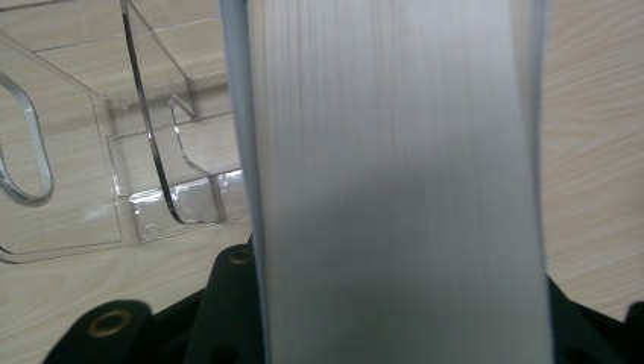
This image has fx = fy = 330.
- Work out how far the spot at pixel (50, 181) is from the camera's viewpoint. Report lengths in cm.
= 20
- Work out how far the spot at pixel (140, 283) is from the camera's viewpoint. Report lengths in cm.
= 29
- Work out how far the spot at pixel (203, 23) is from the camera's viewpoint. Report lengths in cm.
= 32
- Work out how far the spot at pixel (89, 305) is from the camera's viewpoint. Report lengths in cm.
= 29
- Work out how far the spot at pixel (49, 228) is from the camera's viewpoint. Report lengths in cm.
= 29
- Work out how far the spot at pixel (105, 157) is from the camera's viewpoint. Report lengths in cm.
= 30
